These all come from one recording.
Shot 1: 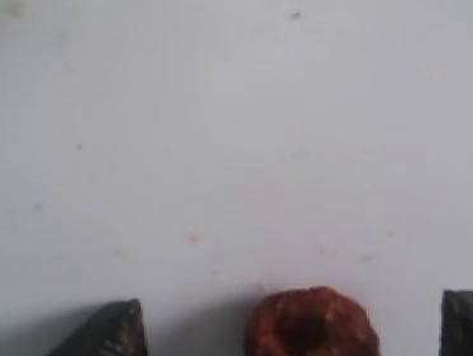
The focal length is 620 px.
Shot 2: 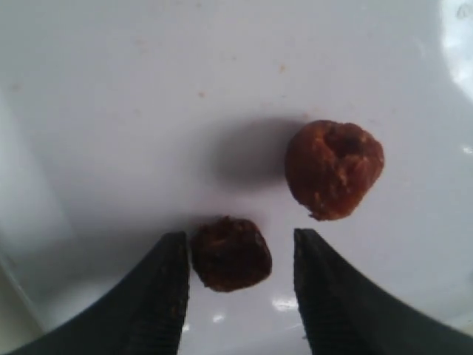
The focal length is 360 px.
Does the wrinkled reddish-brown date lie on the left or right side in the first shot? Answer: right
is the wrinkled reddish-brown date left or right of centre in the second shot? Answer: right
